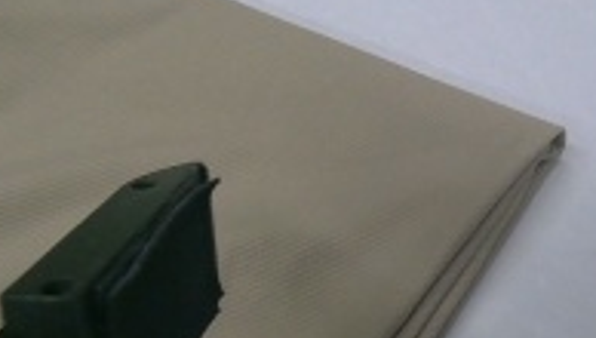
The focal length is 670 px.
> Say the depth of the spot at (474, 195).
14.5 cm
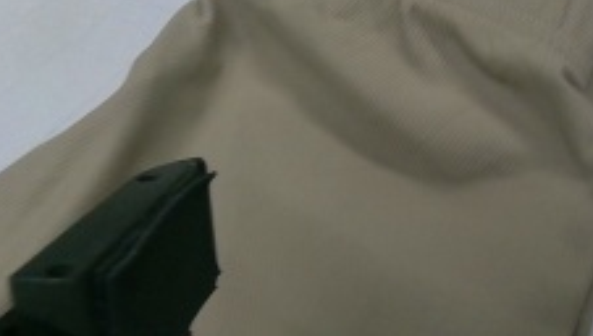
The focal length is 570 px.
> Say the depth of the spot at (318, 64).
16.8 cm
